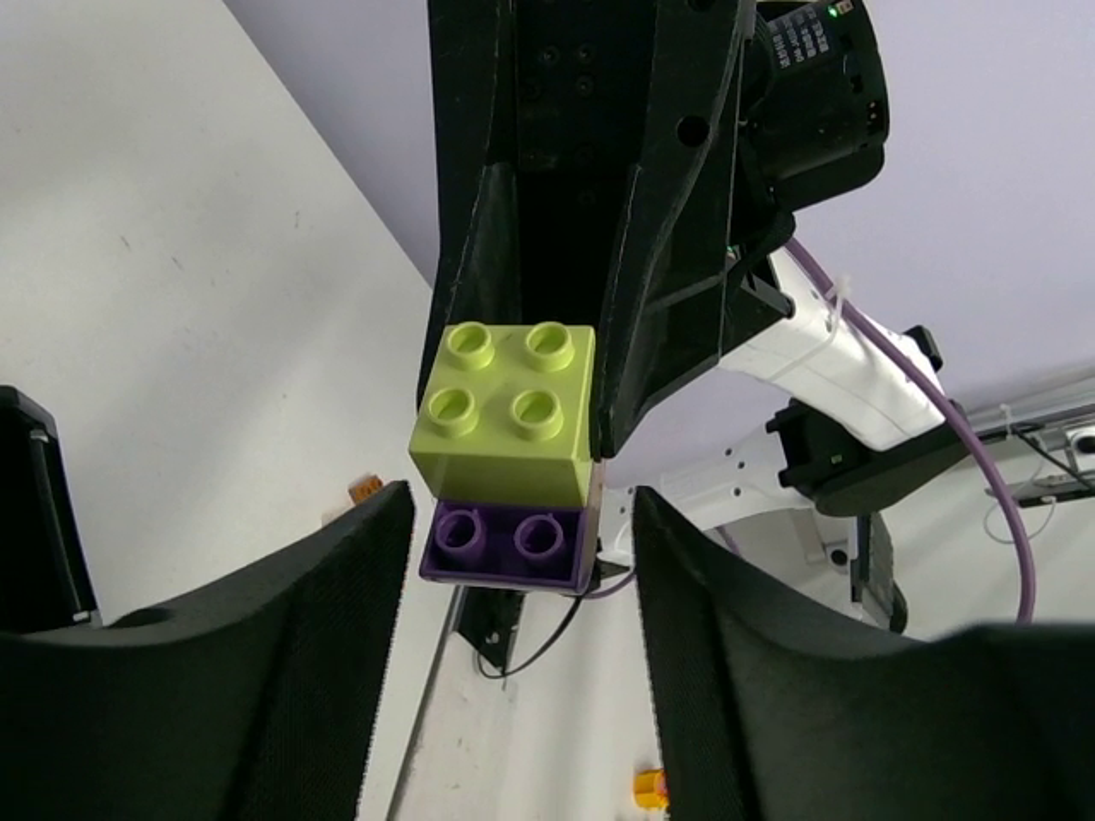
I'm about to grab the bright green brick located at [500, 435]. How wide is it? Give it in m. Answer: about 0.030 m
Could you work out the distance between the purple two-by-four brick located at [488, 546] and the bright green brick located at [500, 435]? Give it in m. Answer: about 0.026 m
